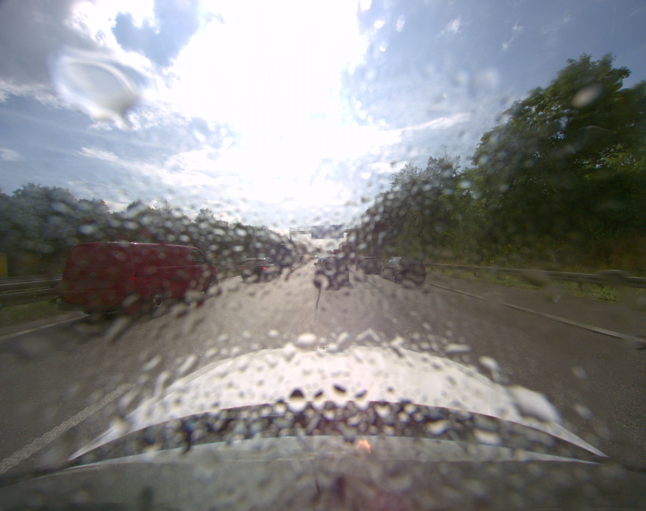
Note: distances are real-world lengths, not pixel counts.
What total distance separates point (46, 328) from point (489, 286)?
1467cm

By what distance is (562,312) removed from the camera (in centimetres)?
601

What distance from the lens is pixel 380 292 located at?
976cm

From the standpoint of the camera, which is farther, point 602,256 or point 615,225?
point 615,225

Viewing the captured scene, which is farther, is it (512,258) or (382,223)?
(382,223)

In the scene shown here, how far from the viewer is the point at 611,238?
472 inches

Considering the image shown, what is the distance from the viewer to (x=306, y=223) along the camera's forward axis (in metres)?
59.5

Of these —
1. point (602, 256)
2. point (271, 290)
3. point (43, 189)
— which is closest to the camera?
point (271, 290)

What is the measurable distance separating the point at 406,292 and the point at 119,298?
29.7ft

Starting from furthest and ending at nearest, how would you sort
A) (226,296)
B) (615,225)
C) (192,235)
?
(192,235) → (615,225) → (226,296)

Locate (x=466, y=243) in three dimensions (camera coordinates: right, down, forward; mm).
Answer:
(13212, -1006, 23018)

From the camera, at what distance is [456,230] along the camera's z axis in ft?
86.6

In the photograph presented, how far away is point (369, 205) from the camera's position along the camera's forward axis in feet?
197

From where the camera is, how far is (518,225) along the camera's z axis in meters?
17.0

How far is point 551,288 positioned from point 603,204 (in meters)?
9.27

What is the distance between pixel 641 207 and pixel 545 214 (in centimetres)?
548

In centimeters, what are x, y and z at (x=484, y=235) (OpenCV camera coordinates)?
(1259, -144, 1940)

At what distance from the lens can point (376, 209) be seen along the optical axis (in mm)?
59788

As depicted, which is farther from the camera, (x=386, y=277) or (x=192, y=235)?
(x=192, y=235)

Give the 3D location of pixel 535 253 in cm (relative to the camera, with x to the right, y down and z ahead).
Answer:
(1319, -6, 1536)

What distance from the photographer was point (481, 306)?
6896mm

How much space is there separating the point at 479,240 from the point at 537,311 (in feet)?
55.9

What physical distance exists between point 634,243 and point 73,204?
7932 centimetres
